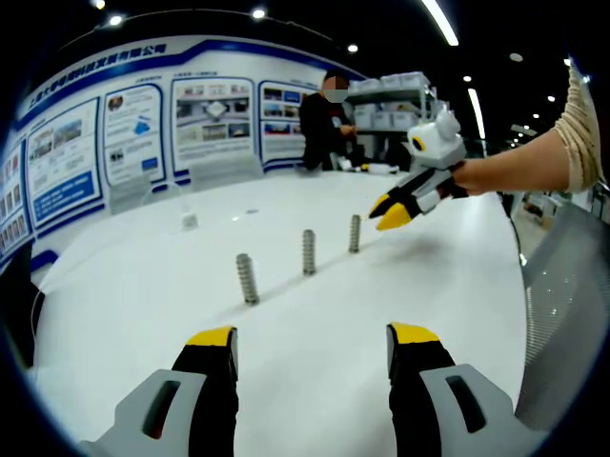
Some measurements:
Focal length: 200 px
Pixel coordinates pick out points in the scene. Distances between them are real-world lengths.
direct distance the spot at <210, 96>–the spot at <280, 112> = 91 cm
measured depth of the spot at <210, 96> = 158 cm
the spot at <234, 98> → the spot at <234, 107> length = 11 cm
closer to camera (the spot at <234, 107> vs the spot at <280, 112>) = the spot at <234, 107>
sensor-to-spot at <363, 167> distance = 134 cm
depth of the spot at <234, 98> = 176 cm
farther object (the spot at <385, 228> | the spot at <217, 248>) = the spot at <217, 248>
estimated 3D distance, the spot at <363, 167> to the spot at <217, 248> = 125 cm
